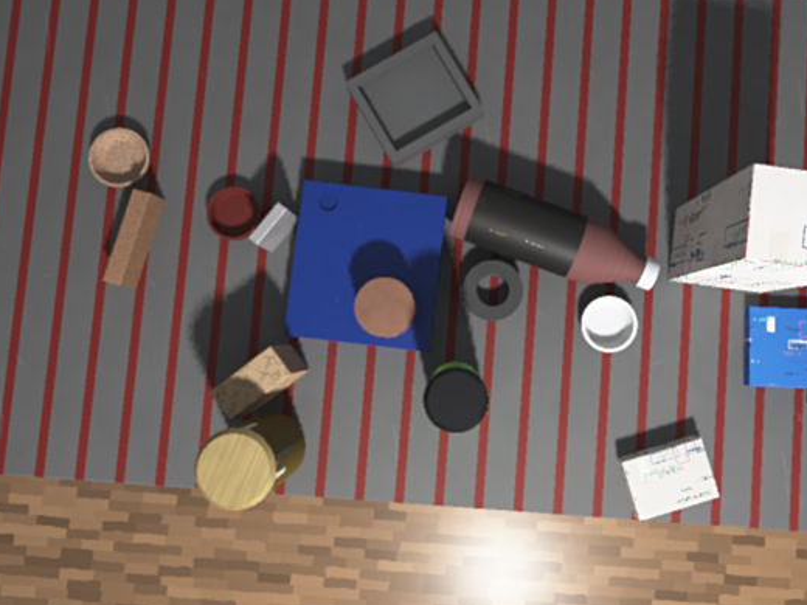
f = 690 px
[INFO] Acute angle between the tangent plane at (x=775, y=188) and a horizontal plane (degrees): 0°
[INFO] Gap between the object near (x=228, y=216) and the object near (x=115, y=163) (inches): 2.7 inches
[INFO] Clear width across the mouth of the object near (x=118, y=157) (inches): 2.1 inches
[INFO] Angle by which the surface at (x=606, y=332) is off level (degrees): 1°
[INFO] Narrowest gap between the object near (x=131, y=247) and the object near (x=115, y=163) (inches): 0.5 inches
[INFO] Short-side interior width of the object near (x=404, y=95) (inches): 3.0 inches
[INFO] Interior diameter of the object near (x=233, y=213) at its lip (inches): 1.9 inches
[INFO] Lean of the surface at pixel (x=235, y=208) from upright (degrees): 90°
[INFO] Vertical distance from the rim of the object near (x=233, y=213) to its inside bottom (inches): 0.5 inches
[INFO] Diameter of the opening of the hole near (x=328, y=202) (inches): 0.7 inches
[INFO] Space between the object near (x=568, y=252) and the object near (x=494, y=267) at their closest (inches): 0.3 inches
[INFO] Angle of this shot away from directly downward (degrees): 5°
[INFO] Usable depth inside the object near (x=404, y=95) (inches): 0.5 inches
